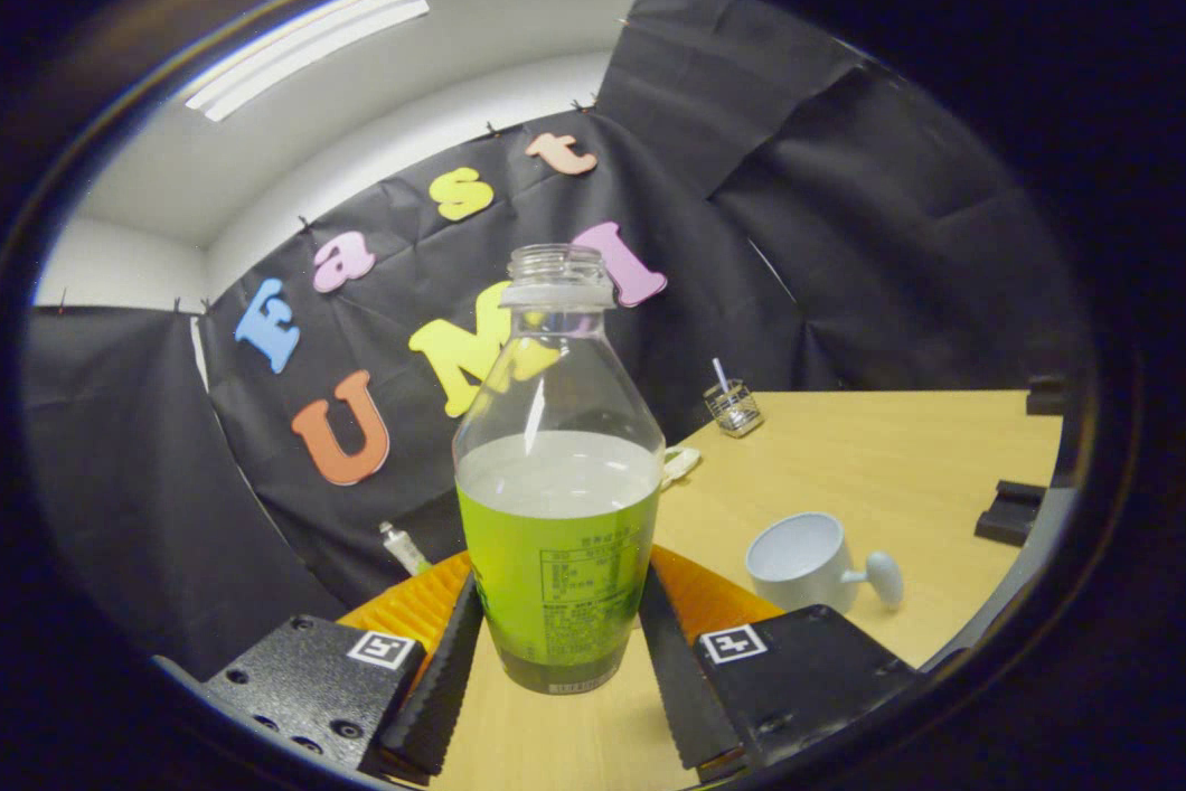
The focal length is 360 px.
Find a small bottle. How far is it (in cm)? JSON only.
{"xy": [557, 446], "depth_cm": 9.1}
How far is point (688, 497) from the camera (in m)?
0.535
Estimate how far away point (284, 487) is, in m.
0.839
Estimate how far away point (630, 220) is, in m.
0.900
